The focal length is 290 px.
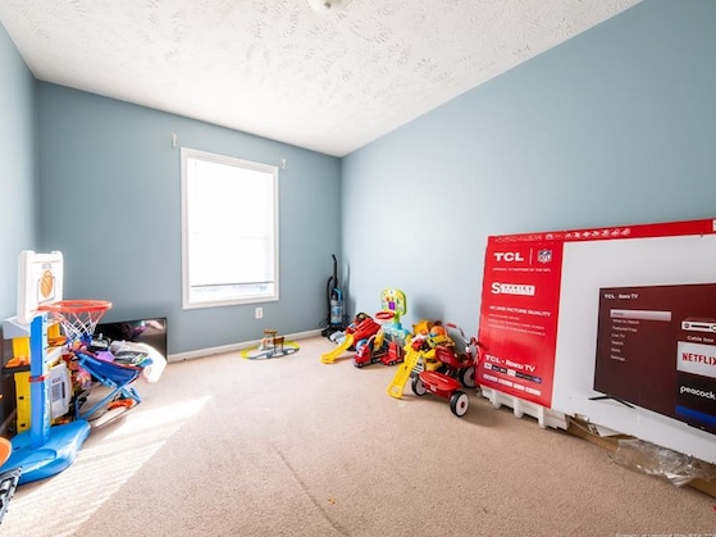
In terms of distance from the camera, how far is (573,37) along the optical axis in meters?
2.17

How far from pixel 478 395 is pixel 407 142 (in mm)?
2721

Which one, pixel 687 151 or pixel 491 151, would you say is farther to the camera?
pixel 491 151

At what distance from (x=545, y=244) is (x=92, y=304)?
3146 millimetres

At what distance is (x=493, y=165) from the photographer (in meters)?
2.65

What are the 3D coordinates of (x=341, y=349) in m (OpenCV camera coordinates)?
(-0.20, 0.92, 3.30)

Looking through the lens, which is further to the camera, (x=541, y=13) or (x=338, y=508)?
(x=541, y=13)

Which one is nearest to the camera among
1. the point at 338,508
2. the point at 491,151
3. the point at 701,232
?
the point at 338,508

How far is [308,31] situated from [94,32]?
4.88ft

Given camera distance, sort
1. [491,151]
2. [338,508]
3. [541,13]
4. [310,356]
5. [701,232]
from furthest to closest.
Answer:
[310,356], [491,151], [541,13], [701,232], [338,508]

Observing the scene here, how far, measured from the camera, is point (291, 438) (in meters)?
1.80

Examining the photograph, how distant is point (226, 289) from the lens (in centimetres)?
356

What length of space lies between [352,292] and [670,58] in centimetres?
351

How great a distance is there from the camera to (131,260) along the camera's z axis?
9.34 ft

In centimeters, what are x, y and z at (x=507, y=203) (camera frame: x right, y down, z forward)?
(128, -56, 257)

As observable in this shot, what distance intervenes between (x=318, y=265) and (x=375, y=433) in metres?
2.73

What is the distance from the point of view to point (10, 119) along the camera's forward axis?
1893 millimetres

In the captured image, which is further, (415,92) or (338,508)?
(415,92)

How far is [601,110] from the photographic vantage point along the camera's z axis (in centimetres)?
207

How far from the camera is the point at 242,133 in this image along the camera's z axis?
349 centimetres

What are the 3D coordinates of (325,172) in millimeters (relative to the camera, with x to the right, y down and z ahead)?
(-497, -1432, 4300)

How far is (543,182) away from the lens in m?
2.37

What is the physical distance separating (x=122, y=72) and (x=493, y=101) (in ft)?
10.5
